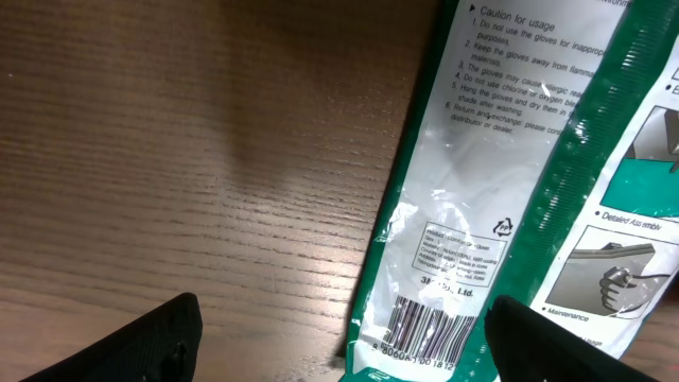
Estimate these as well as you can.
<question>What distance is the spot at (x=648, y=150) from the camera at in m? Round it.</question>
<answer>about 0.12 metres</answer>
<question>Distance of the spot at (x=129, y=358) relative to the spot at (x=37, y=115) in m? Round it.</question>
<answer>about 0.11 metres</answer>
<question>Which one is deeper in the image, the spot at (x=157, y=318) or the spot at (x=37, y=115)?</question>
<answer>the spot at (x=37, y=115)</answer>
<question>Which one is less deep in the scene, the spot at (x=129, y=358) or the spot at (x=225, y=296)?</question>
<answer>the spot at (x=129, y=358)</answer>
<question>Is the spot at (x=320, y=245) more remote from the camera than the spot at (x=469, y=119)?</question>
<answer>yes</answer>
